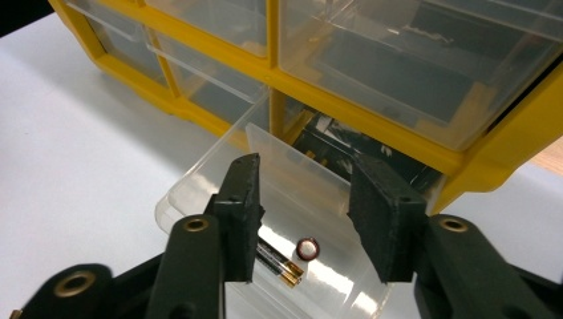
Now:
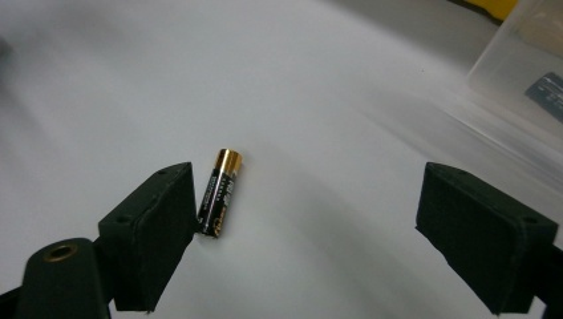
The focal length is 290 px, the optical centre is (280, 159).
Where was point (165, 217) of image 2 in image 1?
on the gripper
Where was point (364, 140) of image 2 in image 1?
hidden
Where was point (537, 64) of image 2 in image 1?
[280, 201]
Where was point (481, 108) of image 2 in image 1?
hidden
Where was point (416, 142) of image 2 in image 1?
hidden
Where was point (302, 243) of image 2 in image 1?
out of view
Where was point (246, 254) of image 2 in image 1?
out of view
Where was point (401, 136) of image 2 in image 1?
hidden
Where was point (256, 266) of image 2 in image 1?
out of view
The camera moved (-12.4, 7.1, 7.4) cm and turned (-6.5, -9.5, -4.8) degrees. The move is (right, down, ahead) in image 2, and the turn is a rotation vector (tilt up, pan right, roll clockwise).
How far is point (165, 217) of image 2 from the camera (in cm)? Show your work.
Same point in image 1: it moves with the camera, so can't triangulate
Estimated depth: about 7.5 cm
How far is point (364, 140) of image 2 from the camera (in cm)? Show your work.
Same point in image 1: hidden, so can't triangulate
Estimated depth: about 17.4 cm
